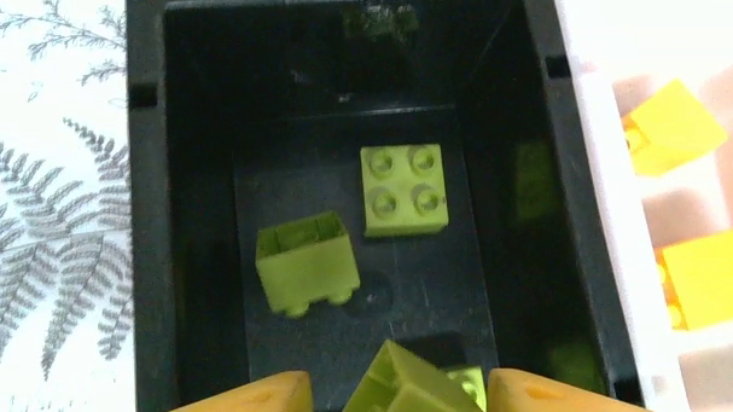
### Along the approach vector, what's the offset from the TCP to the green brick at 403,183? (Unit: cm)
about 9.8 centimeters

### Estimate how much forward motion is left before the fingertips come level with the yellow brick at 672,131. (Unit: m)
about 0.113 meters

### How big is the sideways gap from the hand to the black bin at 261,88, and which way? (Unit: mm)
49 millimeters to the left

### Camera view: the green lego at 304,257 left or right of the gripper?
left

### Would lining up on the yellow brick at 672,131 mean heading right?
yep

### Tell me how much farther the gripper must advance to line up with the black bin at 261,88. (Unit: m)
about 0.104 meters

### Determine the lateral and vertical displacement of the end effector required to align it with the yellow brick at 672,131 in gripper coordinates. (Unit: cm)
10.9 centimeters to the right; 2.3 centimeters up

